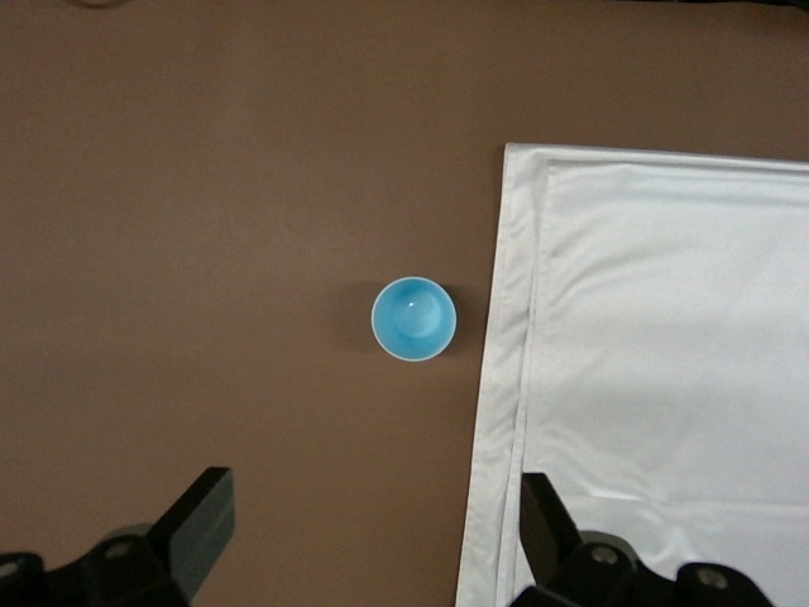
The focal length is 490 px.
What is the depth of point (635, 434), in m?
0.52
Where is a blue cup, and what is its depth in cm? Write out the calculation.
Pixel: (413, 318)
Endpoints: (413, 277), (413, 361)
Size in the image = 361 − 277 = 84 px
Physical size ≈ 8.7 cm
Depth = focal length × physical size ÷ size in the image = 490 × 8.7 ÷ 84 = 50.8 cm
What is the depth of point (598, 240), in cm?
51.1
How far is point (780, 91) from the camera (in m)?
0.50
